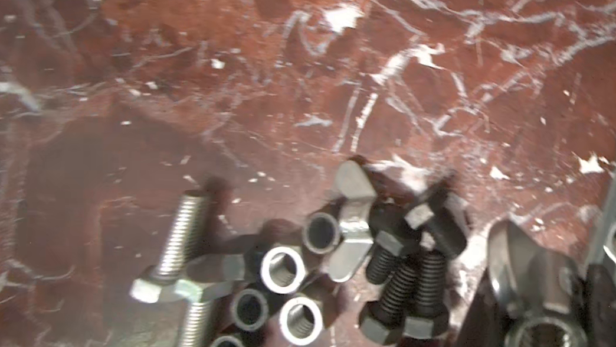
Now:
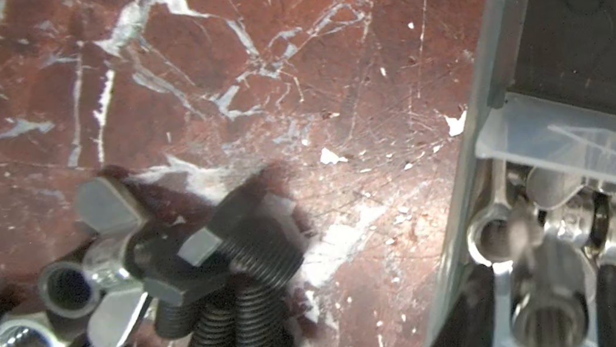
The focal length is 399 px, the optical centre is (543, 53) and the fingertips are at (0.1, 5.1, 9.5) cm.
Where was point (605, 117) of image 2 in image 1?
out of view
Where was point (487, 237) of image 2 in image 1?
[614, 241]
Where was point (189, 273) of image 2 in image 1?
[407, 234]
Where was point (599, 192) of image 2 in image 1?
out of view
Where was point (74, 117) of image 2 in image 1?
[345, 119]
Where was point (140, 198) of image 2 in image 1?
[371, 180]
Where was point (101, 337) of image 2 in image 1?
[334, 271]
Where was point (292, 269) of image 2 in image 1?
[460, 250]
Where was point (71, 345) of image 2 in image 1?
[309, 274]
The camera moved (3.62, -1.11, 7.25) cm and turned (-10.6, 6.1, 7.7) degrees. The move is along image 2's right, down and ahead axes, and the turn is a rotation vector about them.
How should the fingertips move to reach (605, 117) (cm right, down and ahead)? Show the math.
In image 1: out of view, so can't triangulate
Estimated depth ≈ 13.7 cm
Right of the camera ≈ 2.1 cm
Down from the camera ≈ 2.0 cm
Offset = (right, down, depth) - fingertips = (2.1, 2.0, 13.7) - (0.1, 5.1, 9.5) = (2.0, -3.1, 4.2) cm
Between the fingers? no
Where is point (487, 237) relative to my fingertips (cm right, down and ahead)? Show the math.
In image 1: (614, 241)
Lens distortion: small
With the camera's turn undone = (614, 241) rotated by (10.6, -6.1, -7.7) degrees = (586, 148)
Disparity in x = 586 - 487 = 99 px
Pixels from centre = 586 - 543 = 43 px
Depth = (focal length × move right - pixels from centre × move ahead) / disparity = (399 × 3.62 - 43 × 7.25) / 99 = (1444.38 - 311.75) / 99 = 1132.63 / 99 = 11.4 cm
Right of the camera ≈ -1.6 cm
Down from the camera ≈ 4.9 cm
Offset = (right, down, depth) - fingertips = (-1.6, 4.9, 11.4) - (0.1, 5.1, 9.5) = (-1.7, -0.2, 1.9) cm
Between the fingers? no
